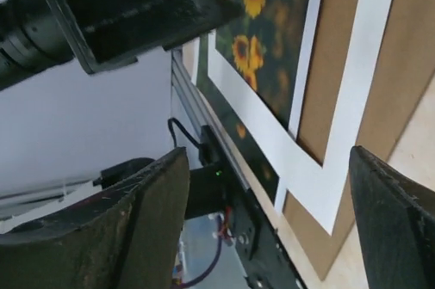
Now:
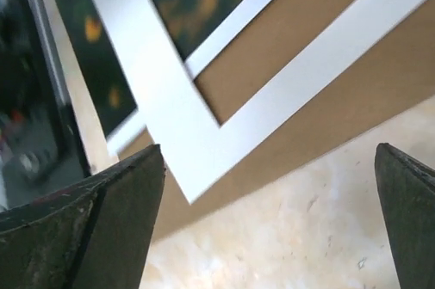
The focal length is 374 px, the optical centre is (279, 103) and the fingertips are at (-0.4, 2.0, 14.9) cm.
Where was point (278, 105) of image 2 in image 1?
[345, 134]
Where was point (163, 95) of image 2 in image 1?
[287, 159]
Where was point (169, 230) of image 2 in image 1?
[331, 263]
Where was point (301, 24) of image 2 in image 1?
[332, 64]
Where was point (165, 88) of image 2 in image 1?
[286, 153]
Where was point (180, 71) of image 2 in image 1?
[288, 137]
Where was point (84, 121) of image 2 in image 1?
[260, 198]
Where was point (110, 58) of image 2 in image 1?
[254, 146]
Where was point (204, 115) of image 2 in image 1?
[312, 162]
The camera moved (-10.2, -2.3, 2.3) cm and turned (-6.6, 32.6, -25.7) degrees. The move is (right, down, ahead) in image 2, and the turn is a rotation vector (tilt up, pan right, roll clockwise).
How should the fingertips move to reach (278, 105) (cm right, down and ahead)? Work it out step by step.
Same point in image 1: (345, 134)
Lens distortion: small
With the camera's turn undone = (345, 134) rotated by (6.6, -32.6, 25.7) degrees = (119, 69)
Parallax in x = 119 - 278 = -159 px
Pixels from centre = 119 - 279 = -160 px
Depth = (focal length × move right - pixels from centre × move ahead) / parallax = (374 × (-10.2) - (-160) × 2.3) / (-159) = (-3814.8 - (-368)) / (-159) = -3446.8 / (-159) = 21.7 cm
Right of the camera = (x - centre x) × depth / focal length = (278 - 279) × 21.7 / 374 = -0.1 cm
Down from the camera = (y - centre y) × depth / focal length = (105 - 103) × 21.7 / 374 = 0.1 cm
From the fingertips = (right, down, depth) - fingertips = (-0.1, 0.1, 21.7) - (-0.4, 2.0, 14.9) = (0.3, -1.9, 6.8) cm
Between the fingers? no
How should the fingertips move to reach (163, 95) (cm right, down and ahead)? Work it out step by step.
Same point in image 1: (287, 159)
Lens distortion: small
With the camera's turn undone = (287, 159) rotated by (6.6, -32.6, 25.7) degrees = (39, 66)
Parallax in x = 39 - 163 = -124 px
Pixels from centre = 39 - 279 = -240 px
Depth = (focal length × move right - pixels from centre × move ahead) / parallax = (374 × (-10.2) - (-240) × 2.3) / (-124) = (-3814.8 - (-552)) / (-124) = -3262.8 / (-124) = 26.3 cm
Right of the camera = (x - centre x) × depth / focal length = (163 - 279) × 26.3 / 374 = -8.2 cm
Down from the camera = (y - centre y) × depth / focal length = (95 - 103) × 26.3 / 374 = -0.6 cm
From the fingertips = (right, down, depth) - fingertips = (-8.2, -0.6, 26.3) - (-0.4, 2.0, 14.9) = (-7.8, -2.6, 11.4) cm
Between the fingers? no
